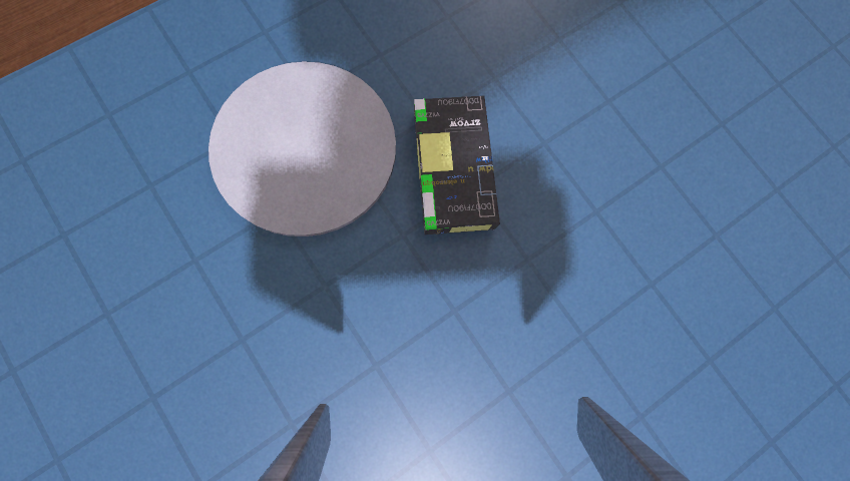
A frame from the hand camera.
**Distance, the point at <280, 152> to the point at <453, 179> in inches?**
3.5

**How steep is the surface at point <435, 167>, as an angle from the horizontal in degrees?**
0

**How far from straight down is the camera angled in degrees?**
11

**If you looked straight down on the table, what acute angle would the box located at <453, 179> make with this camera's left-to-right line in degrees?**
85

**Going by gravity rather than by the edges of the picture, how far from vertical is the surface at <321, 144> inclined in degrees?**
90

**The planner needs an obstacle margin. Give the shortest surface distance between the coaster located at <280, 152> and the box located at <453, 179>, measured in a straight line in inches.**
0.4

